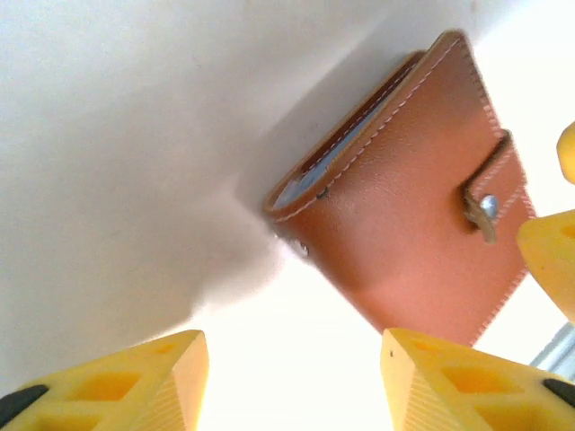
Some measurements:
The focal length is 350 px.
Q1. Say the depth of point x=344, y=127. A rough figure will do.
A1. Close to 108 mm.

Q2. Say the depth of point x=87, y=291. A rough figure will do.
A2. Close to 91 mm.

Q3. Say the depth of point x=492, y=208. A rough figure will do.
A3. Close to 120 mm.

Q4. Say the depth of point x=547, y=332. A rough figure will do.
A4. Close to 207 mm.

